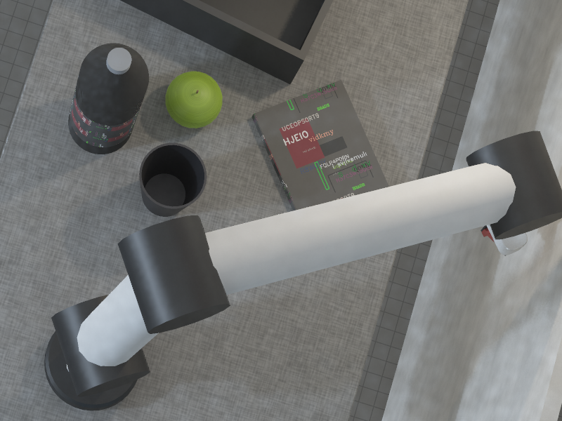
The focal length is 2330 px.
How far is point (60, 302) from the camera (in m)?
3.095
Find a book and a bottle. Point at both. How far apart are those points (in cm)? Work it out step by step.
Book: pixel (319, 147), depth: about 317.7 cm
Bottle: pixel (107, 98), depth: about 290.7 cm
Gap across the image: about 27.4 cm
Depth gap = 317.7 - 290.7 = 27.0 cm
Straight-line distance = sqrt(gap across the image^2 + depth gap^2) = sqrt(27.4^2 + 27.0^2) = 38.5 cm
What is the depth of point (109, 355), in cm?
282.6
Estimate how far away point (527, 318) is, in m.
2.964
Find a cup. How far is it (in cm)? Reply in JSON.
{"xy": [171, 178], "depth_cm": 315.1}
